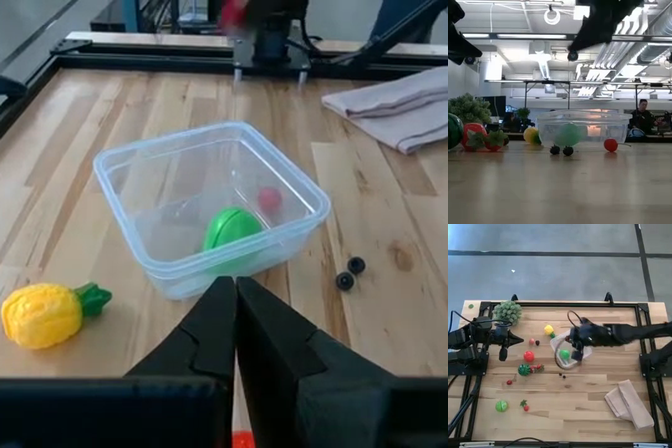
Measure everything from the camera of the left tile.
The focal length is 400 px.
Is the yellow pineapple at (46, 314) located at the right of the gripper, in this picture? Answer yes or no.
no
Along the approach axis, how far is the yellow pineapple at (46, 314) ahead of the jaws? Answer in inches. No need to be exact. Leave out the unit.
6
